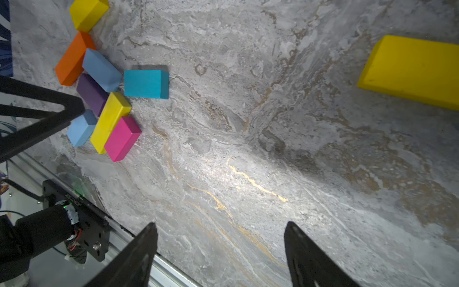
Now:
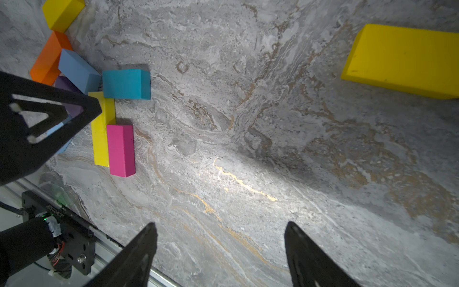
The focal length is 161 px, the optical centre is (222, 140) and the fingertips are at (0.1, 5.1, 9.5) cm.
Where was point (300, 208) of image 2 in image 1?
[311, 210]
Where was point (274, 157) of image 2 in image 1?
[287, 160]
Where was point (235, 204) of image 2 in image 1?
[247, 203]
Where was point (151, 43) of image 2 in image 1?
[171, 45]
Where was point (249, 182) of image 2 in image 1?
[261, 182]
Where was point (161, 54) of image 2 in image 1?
[180, 56]
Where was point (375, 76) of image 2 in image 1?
[392, 86]
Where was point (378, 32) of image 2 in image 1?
[397, 43]
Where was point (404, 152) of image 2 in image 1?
[417, 161]
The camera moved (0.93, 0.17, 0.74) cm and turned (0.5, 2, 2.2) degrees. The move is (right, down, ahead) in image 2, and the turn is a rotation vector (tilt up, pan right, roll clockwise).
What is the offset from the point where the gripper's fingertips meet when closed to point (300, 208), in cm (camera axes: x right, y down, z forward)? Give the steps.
Match in image 1: (311, 210)
Lens distortion: small
Corrected for the turn = (311, 210) rotated by (-0.5, -2, -2.2) degrees = (307, 207)
Parallax in x = 307 - 300 = 7 px, too small to triangulate
Estimated depth ≈ 14.5 cm
Right of the camera ≈ 7.1 cm
Down from the camera ≈ 5.8 cm
From the fingertips = (right, down, depth) - fingertips = (7.1, 5.8, 14.5) - (0.1, 5.1, 9.5) = (7.0, 0.7, 5.0) cm
Is that point where the fingertips would close? no
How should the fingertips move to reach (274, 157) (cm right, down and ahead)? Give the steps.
Match in image 1: (287, 160)
Lens distortion: small
Corrected for the turn = (287, 160) rotated by (-0.5, -2, -2.2) degrees = (281, 159)
Parallax in x = 281 - 274 = 7 px, too small to triangulate
Estimated depth ≈ 14.8 cm
Right of the camera = (x - centre x) * depth / focal length = (274 - 222) * 14.8 / 161 = 4.8 cm
Down from the camera = (y - centre y) * depth / focal length = (157 - 140) * 14.8 / 161 = 1.6 cm
From the fingertips = (right, down, depth) - fingertips = (4.8, 1.6, 14.8) - (0.1, 5.1, 9.5) = (4.7, -3.5, 5.3) cm
Is that point where the fingertips would close? no
